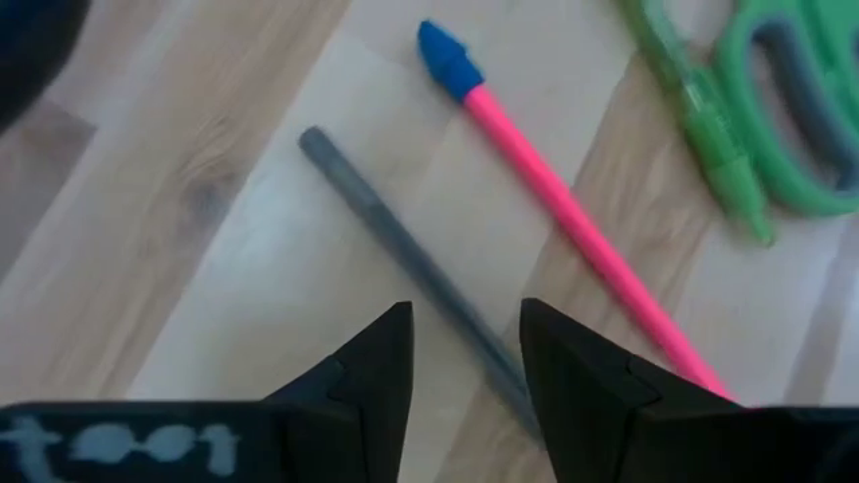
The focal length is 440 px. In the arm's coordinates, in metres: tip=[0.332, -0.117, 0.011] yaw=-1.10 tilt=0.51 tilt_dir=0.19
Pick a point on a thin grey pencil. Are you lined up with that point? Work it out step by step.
Thin grey pencil: pixel (505, 373)
Where the gripper would land: (459, 320)
Offset right in the picture ≈ 0.014 m
Offset up in the picture ≈ -0.016 m
Picture right, in the arm's axes = (cos(yaw), sin(yaw)) = (cos(-1.10), sin(-1.10)) = (0.454, -0.891)
Picture up, in the arm's axes = (-sin(yaw), cos(yaw)) = (0.891, 0.454)
Move = offset right × picture right + offset up × picture up = 0.014 × (0.454, -0.891) + (-0.016) × (0.891, 0.454) = (-0.008, -0.020) m
New position = tip + move = (0.332, -0.117) + (-0.008, -0.020) = (0.324, -0.137) m
Distance to move = √((-0.008)² + (-0.020)²) = 0.022 m
Lined up (within 0.02 m)? 0.022 ≥ 0.02, so no
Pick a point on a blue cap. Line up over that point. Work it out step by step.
Blue cap: pixel (454, 73)
Where the gripper would land: (459, 320)
Offset right in the picture ≈ -0.002 m
Offset up in the picture ≈ 0.072 m
Picture right, in the arm's axes = (cos(yaw), sin(yaw)) = (cos(-1.10), sin(-1.10)) = (0.454, -0.891)
Picture up, in the arm's axes = (-sin(yaw), cos(yaw)) = (0.891, 0.454)
Move = offset right × picture right + offset up × picture up = -0.002 × (0.454, -0.891) + 0.072 × (0.891, 0.454) = (0.063, 0.034) m
New position = tip + move = (0.332, -0.117) + (0.063, 0.034) = (0.395, -0.083) m
Distance to move = √(0.063² + 0.034²) = 0.072 m
Lined up to begin with (within 0.02 m)? 0.072 ≥ 0.02, so no
